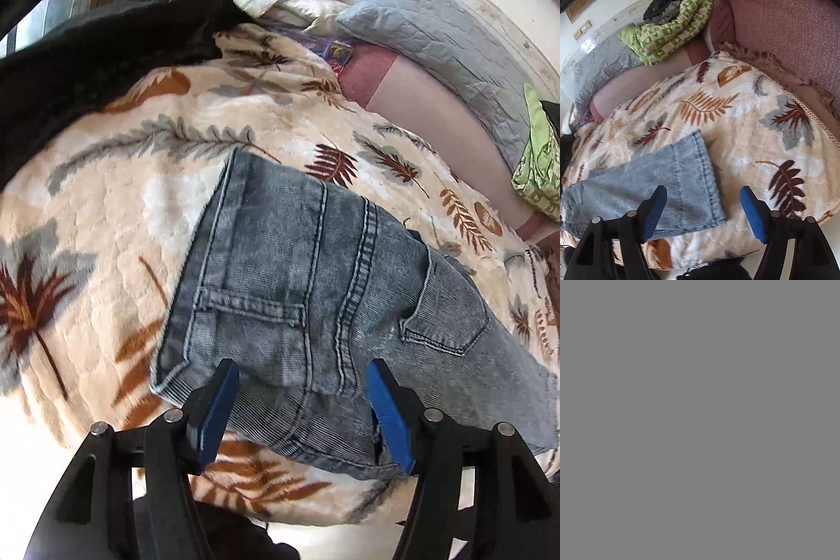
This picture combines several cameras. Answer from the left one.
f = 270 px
Which object, the leaf-print blanket near [100, 206] or the spot at pixel [183, 162], has more distance to the camera?
Answer: The spot at pixel [183, 162].
What depth does the camera see the spot at pixel [375, 505] at? Report lengths in centimetres. A rough figure will do.
Answer: 14 cm.
The spot at pixel [91, 321] nearer to the lens than the spot at pixel [122, 186]? Answer yes or no.
Answer: Yes.
How far off is the spot at pixel [273, 137] from whoever took this picture? Report lengths in centimetres. A rough figure will do.
Answer: 26 cm.
Which is closer: the spot at pixel [122, 130], the spot at pixel [421, 420]?
Answer: The spot at pixel [421, 420].
For the log: distance between the spot at pixel [421, 420] and the leaf-print blanket near [100, 206]? Report lengths in centimetres. A rough figure will do.
Answer: 23 cm.
